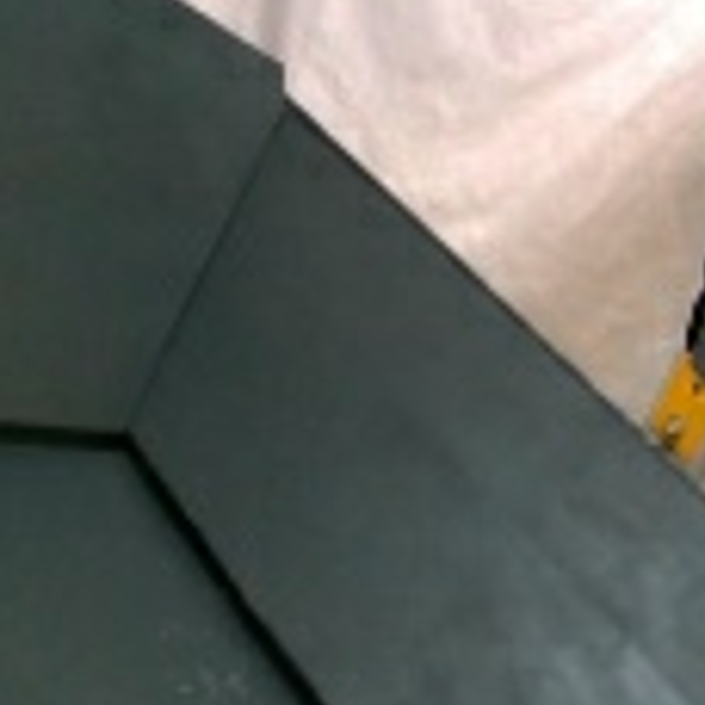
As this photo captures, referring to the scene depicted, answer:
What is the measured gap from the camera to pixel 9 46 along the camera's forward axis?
488 millimetres

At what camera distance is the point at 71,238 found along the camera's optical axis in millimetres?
510

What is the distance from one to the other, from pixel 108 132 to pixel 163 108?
0.150ft

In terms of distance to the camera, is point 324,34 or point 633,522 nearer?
point 633,522

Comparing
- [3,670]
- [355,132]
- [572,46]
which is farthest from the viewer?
[355,132]

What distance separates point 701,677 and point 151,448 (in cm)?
28.9

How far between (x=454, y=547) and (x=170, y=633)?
0.454 feet

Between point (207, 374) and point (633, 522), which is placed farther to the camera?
point (207, 374)

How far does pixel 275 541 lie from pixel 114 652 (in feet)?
0.333

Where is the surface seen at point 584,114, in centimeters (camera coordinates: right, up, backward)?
(15.9, 12.3, -64.8)

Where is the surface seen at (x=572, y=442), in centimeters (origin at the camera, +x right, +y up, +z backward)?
(11.7, -3.5, -50.9)

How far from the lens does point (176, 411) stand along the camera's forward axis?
0.536 metres

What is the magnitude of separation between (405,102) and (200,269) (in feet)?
0.719

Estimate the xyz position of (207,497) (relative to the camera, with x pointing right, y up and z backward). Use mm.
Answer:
(-73, -55, -506)

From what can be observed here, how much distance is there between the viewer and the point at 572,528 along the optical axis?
483 mm

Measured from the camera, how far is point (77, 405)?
50.5 centimetres

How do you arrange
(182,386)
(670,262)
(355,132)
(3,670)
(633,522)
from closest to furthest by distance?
1. (3,670)
2. (633,522)
3. (182,386)
4. (670,262)
5. (355,132)

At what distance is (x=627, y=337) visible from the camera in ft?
2.017

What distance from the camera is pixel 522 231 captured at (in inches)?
25.94

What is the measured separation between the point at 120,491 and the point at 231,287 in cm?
12.1

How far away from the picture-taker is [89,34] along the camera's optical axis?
0.530 m

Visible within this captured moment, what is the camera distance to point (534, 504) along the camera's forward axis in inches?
19.34
